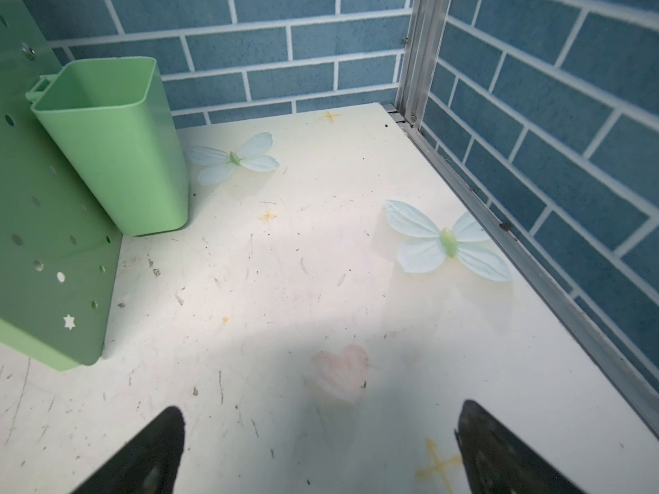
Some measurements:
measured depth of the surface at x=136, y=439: 0.072 m.
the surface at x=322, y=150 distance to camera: 0.340 m.
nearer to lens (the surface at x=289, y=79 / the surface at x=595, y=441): The surface at x=595, y=441.
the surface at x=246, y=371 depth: 0.171 m.
